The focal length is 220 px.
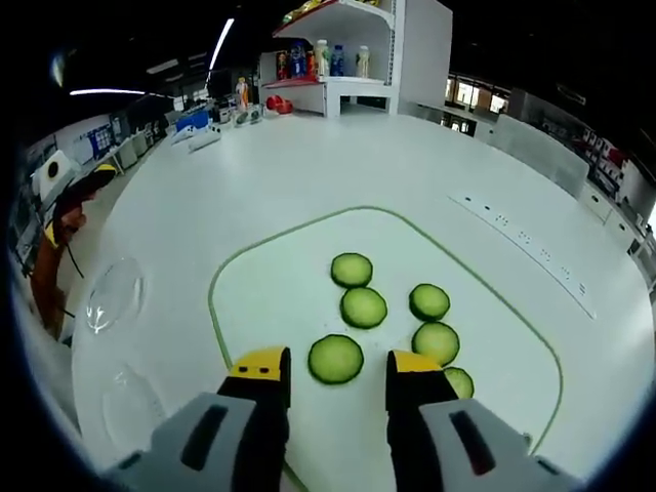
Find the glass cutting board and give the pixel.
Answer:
(267, 277)

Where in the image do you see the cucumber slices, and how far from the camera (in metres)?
[364,306], 0.143 metres

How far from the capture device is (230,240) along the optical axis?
205 millimetres

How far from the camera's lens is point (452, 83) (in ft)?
14.13

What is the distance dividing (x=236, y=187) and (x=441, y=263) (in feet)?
0.96

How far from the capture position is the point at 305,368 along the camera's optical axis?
4.53 inches

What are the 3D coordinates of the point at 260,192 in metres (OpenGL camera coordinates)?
(-0.111, 0.075, -0.276)

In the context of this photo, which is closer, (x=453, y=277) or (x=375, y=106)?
(x=453, y=277)

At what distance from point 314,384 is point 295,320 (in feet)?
0.15

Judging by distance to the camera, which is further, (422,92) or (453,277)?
(422,92)

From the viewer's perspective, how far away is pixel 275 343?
0.13 meters

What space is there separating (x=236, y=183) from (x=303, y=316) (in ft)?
0.84

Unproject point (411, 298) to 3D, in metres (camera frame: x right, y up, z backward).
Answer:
(0.052, -0.038, -0.150)

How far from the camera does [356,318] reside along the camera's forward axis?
0.14m

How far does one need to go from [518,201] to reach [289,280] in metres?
0.41

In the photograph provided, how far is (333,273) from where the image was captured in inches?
6.51

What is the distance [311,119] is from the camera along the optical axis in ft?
2.24

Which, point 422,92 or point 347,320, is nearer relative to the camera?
point 347,320

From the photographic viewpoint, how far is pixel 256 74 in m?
4.54
